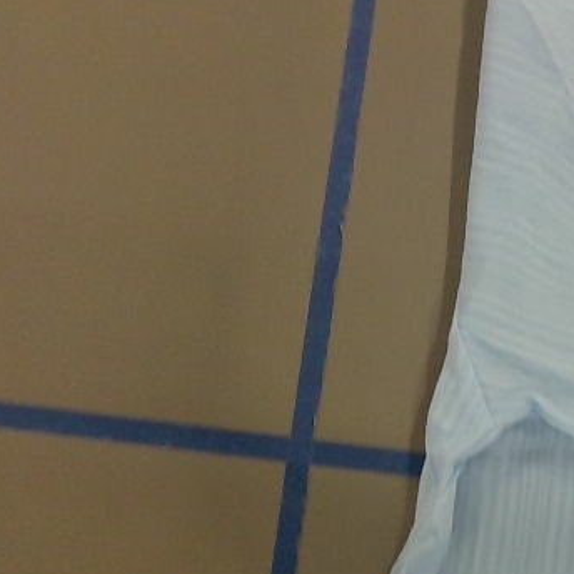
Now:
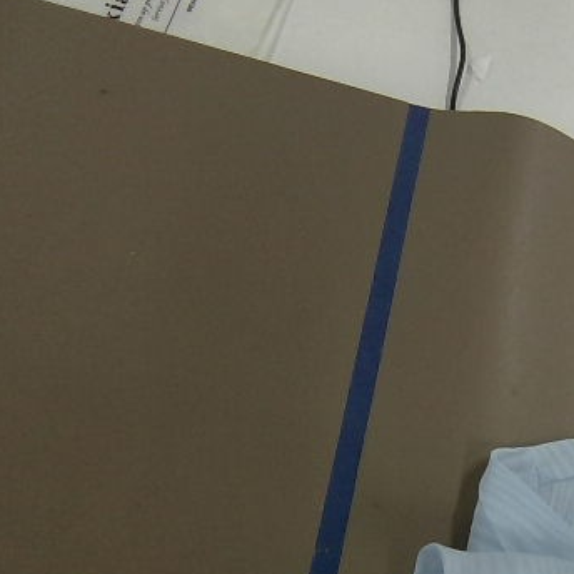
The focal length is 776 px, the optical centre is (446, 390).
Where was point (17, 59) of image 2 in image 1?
out of view
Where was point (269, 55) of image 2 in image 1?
out of view
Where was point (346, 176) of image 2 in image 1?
out of view
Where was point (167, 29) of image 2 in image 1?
out of view
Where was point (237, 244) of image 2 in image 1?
out of view
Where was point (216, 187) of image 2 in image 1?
out of view
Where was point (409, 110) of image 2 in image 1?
out of view
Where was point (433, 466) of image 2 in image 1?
out of view
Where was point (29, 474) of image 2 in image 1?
out of view
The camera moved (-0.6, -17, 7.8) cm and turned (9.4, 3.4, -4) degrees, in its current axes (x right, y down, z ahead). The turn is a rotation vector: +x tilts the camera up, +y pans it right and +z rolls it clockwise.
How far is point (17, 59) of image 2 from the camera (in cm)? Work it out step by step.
Same point in image 1: out of view, so can't triangulate
Depth ≈ 32.7 cm
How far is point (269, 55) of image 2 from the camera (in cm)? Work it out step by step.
Same point in image 1: out of view, so can't triangulate
Depth ≈ 48.2 cm
